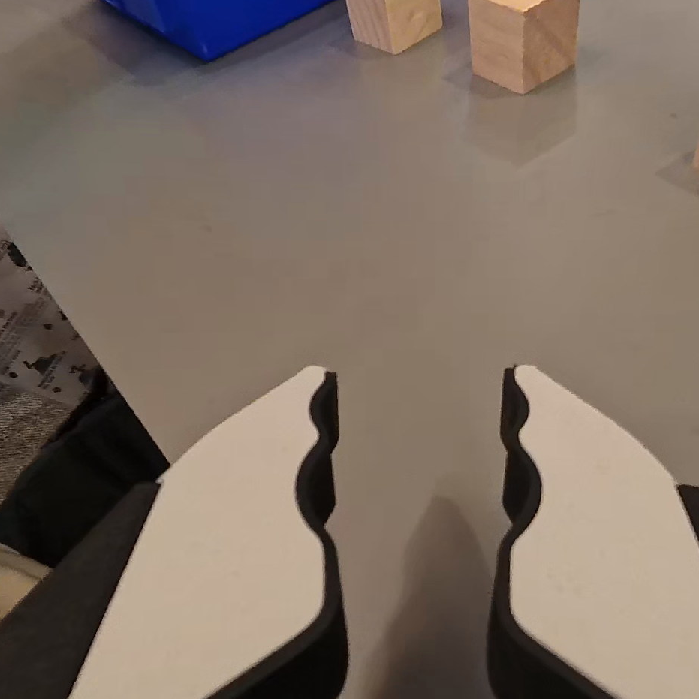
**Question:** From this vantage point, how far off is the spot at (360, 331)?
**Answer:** 23.2 centimetres.

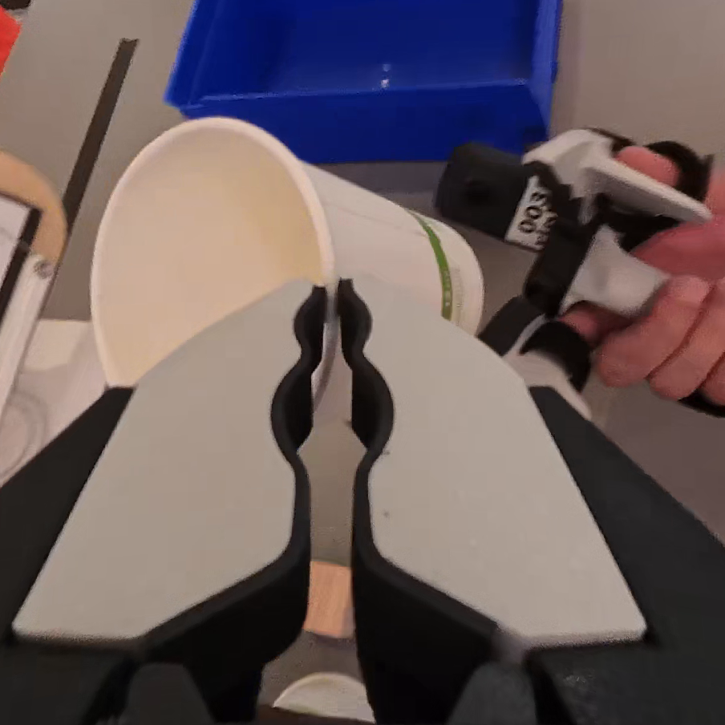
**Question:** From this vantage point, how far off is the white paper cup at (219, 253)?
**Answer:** 17.5 centimetres.

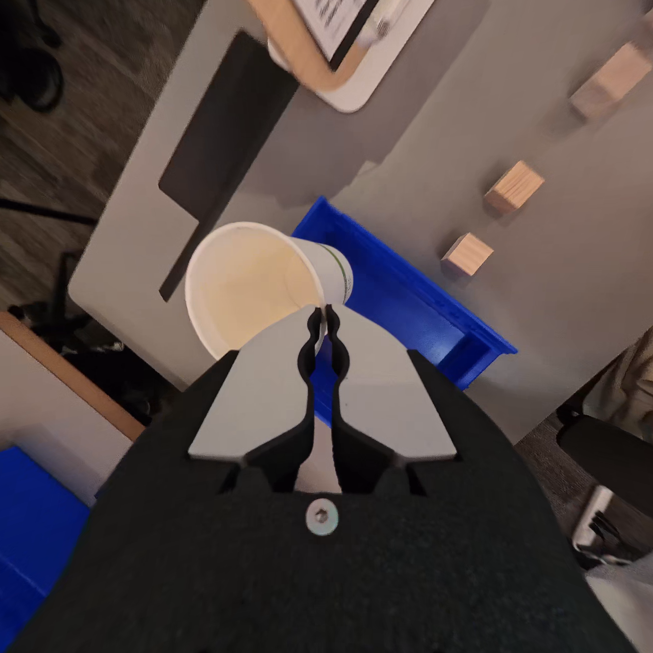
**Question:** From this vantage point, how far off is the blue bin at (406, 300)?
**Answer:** 40.7 centimetres.

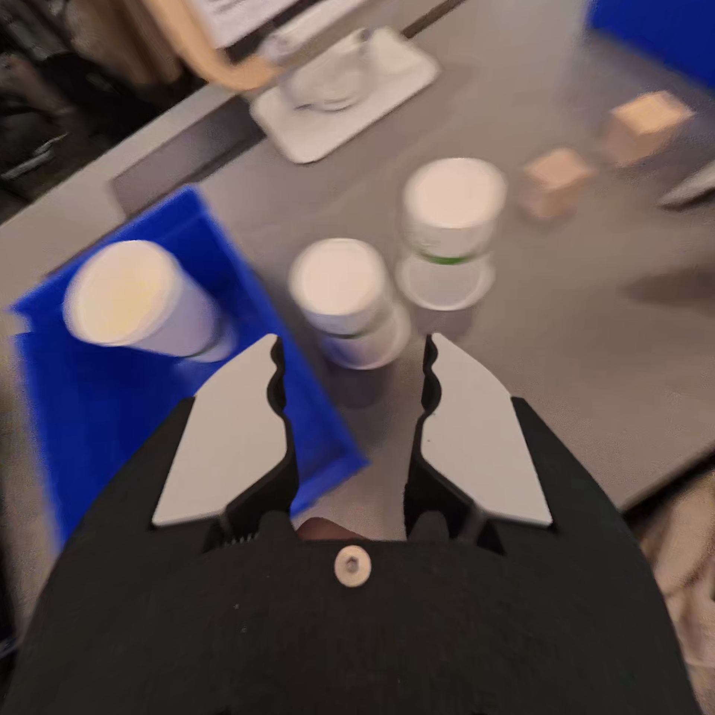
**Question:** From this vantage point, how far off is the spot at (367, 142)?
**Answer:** 38.9 centimetres.

